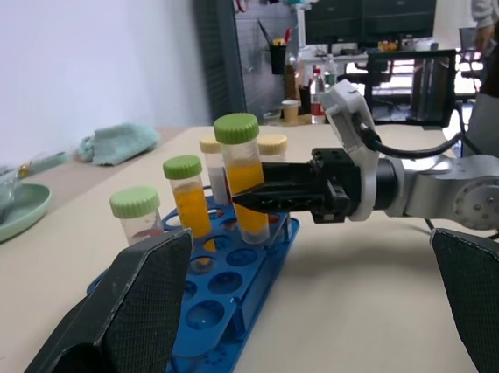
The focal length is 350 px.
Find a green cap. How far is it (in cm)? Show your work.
Pixel: (234, 128)
Edge pixels: (214, 129), (258, 129)
Size in pixels = 258 − 214 = 44 px
Physical size ≈ 3.4 cm
Depth = focal length × physical size / size in pixels = 350 × 3.4 / 44 = 27.0 cm
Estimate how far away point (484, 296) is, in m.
0.08
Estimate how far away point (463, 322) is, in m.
0.09
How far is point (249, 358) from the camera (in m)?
0.26
